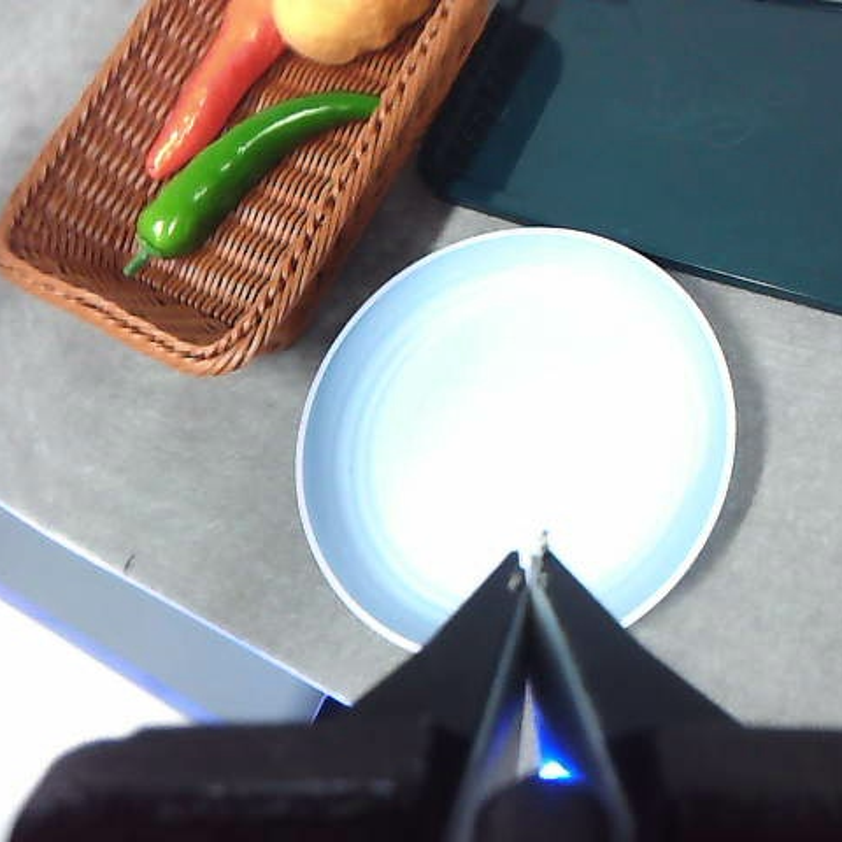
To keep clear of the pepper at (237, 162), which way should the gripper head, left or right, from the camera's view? Right.
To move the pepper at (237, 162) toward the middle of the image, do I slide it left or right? Right.
